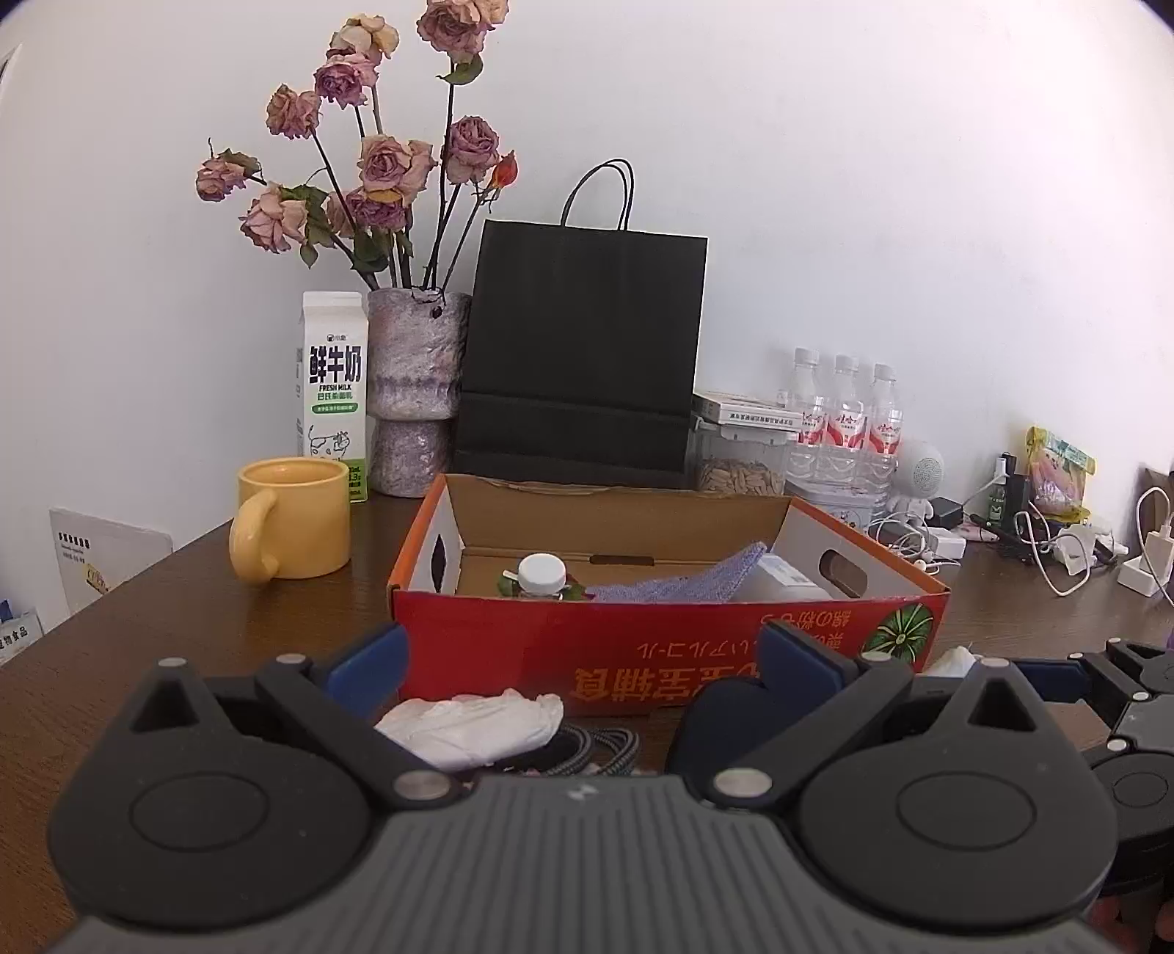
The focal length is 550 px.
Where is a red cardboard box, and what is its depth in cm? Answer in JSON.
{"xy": [609, 657], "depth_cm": 25.9}
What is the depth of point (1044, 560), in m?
0.598
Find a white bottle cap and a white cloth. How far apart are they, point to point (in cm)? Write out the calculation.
White bottle cap: pixel (540, 571), depth ≈ 33.9 cm
White cloth: pixel (458, 733), depth ≈ 16.6 cm
Offset across the image ≈ 3.4 cm
Depth offset = 33.9 − 16.6 = 17.3 cm
Straight-line distance = √(offset across the image² + depth offset²) = √(3.4² + 17.3²) = 17.6 cm
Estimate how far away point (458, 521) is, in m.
0.466
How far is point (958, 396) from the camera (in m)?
0.695
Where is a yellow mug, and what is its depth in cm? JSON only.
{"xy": [291, 525], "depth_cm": 36.8}
